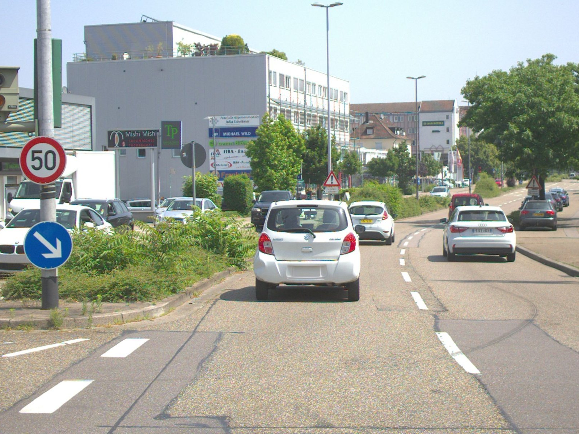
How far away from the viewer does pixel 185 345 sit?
43.2 feet

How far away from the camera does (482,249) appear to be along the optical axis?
30.2m

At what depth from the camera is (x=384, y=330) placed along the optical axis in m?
14.9

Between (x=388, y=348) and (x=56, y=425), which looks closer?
(x=56, y=425)

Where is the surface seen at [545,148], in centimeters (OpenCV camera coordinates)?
(1273, -342, 6171)

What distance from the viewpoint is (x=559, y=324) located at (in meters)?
15.6

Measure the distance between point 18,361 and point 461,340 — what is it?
5000mm

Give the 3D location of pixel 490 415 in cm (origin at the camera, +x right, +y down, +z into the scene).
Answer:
(146, 144, 904)

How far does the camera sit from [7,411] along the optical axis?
355 inches

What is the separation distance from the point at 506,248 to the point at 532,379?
19.5 meters

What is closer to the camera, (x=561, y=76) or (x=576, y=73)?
(x=561, y=76)

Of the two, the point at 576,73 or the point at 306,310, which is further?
the point at 576,73

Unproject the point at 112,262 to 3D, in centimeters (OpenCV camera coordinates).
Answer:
(-269, 69, 1881)

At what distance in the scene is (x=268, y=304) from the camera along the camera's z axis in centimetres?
1829

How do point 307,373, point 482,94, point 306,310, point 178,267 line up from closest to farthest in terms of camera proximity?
point 307,373, point 306,310, point 178,267, point 482,94

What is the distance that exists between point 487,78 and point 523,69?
2147mm

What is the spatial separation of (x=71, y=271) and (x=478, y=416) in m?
9.83

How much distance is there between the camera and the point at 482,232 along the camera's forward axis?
99.3 ft

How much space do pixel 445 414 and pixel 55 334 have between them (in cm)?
630

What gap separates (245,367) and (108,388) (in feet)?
5.61

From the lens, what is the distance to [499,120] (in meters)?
64.9

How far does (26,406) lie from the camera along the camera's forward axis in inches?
363

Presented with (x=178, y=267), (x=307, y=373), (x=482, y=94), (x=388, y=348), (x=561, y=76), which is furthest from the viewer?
(x=482, y=94)
